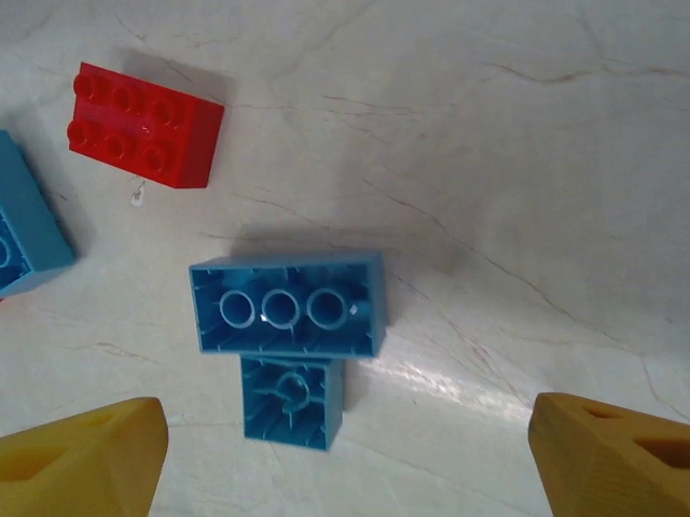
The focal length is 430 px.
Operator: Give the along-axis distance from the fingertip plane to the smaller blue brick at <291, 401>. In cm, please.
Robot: 4.7 cm
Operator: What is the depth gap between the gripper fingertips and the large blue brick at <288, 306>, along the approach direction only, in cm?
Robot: 5.5 cm
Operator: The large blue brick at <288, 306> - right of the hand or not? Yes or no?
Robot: no
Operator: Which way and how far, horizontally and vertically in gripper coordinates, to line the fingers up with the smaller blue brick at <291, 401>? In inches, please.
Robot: left by 0.8 in; down by 1.6 in
